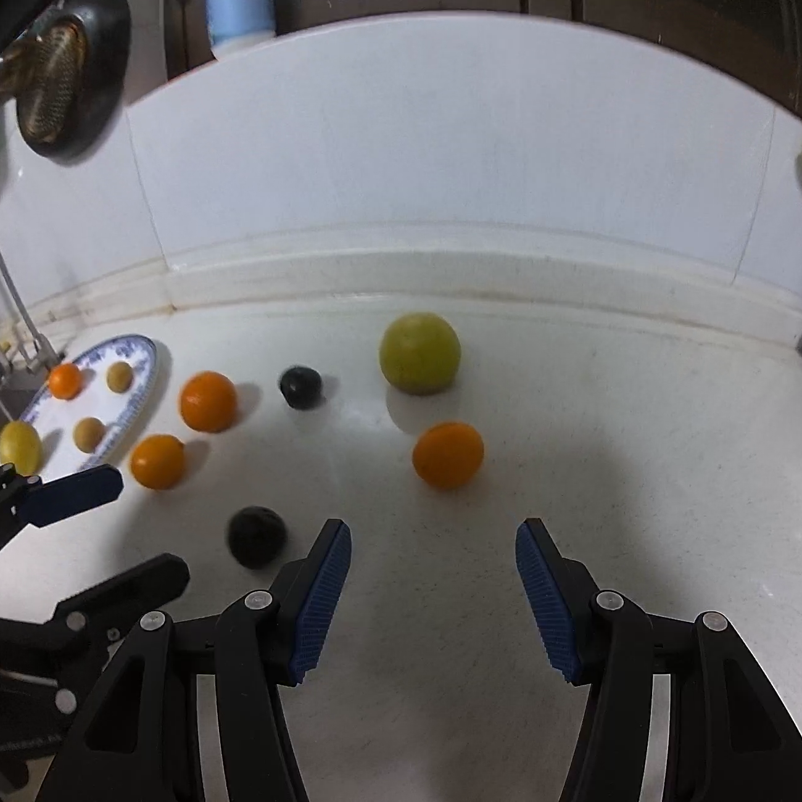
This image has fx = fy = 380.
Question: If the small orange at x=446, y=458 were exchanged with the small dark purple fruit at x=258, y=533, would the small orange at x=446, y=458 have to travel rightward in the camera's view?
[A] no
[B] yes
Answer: [A]

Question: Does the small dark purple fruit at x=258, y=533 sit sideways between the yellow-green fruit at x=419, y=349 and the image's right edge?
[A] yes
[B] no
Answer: [B]

